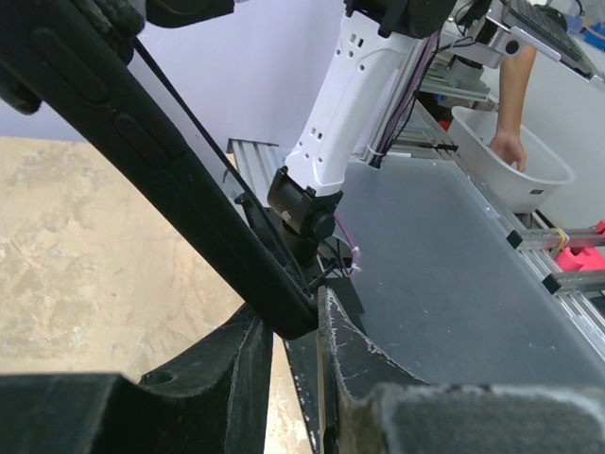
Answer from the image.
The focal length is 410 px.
pixel (133, 373) z distance from camera: 43 centimeters.
nearer item, pixel (583, 207) vs pixel (481, 74): Pixel (481, 74).
pixel (583, 101) depth from viewpoint: 228 centimeters.
lens-to-pixel (445, 62) distance: 137 centimeters.
